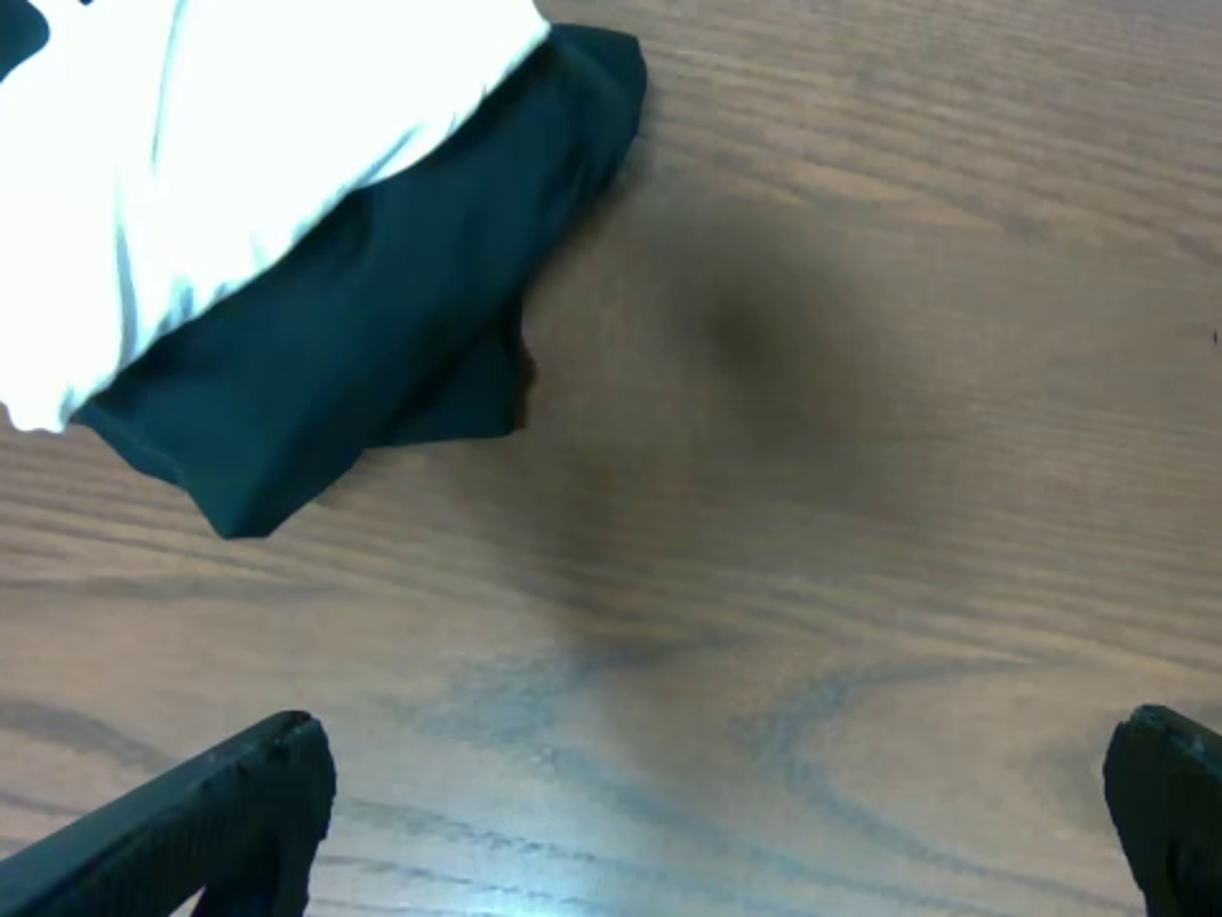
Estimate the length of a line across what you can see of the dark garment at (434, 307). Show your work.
Real size ≈ 17.2 cm
Opposite edges: (195, 497), (623, 159)
Size in the image = √((623 - 195)² + (497 - 159)²) = 545 px
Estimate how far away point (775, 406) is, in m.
0.32
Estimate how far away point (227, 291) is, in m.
0.22
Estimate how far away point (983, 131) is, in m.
0.37
